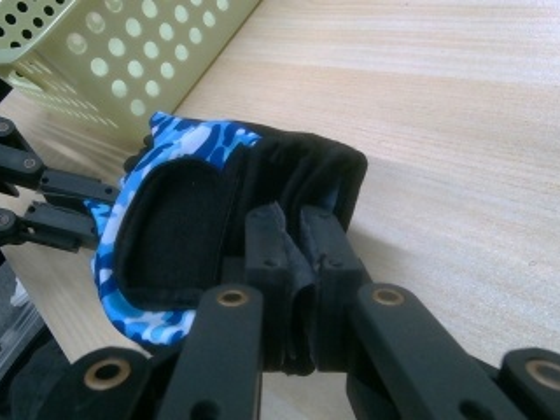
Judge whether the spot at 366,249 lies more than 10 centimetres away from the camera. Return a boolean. true
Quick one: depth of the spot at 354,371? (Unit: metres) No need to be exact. about 0.07 metres
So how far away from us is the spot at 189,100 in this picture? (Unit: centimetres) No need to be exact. about 24 centimetres
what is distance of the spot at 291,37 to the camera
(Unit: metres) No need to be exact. about 0.23 metres
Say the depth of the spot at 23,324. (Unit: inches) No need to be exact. about 47 inches
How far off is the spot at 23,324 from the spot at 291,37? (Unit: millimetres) about 1375 millimetres
